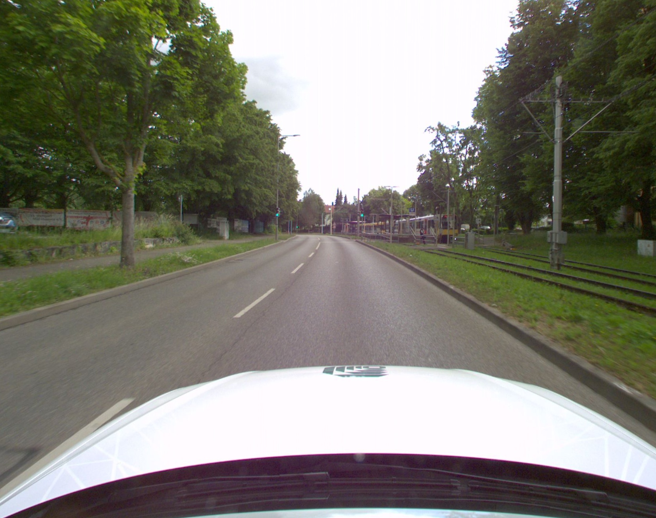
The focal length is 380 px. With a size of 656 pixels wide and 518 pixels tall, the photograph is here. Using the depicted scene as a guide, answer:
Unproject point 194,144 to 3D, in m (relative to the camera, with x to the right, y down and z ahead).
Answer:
(-9.28, -7.96, 26.71)

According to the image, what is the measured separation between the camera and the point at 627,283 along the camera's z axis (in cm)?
1166

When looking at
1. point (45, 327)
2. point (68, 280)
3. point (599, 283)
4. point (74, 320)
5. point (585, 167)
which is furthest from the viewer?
point (585, 167)

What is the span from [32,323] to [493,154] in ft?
133

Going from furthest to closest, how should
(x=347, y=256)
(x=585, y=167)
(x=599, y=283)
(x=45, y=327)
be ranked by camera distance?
1. (x=585, y=167)
2. (x=347, y=256)
3. (x=599, y=283)
4. (x=45, y=327)

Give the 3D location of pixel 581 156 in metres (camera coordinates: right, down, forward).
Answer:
(17.36, -6.90, 24.83)

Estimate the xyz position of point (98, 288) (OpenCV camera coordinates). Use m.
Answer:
(-4.96, 0.59, 8.76)

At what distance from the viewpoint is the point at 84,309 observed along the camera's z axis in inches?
296

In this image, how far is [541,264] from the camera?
1743 centimetres

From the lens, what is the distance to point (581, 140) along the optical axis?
23436mm

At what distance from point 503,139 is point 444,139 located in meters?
28.4

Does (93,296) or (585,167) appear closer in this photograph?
(93,296)

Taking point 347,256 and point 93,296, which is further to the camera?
point 347,256

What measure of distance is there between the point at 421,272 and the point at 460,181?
154ft

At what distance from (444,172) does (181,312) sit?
63.4m

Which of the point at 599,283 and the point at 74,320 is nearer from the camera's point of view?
the point at 74,320

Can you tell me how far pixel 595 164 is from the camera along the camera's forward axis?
23.9 metres

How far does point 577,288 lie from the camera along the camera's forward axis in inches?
409

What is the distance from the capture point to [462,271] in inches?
395

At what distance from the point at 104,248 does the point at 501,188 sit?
105 feet

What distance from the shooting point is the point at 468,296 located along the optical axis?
23.4ft

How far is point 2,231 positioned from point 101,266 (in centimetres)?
413

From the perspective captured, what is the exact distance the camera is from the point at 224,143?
2986 centimetres
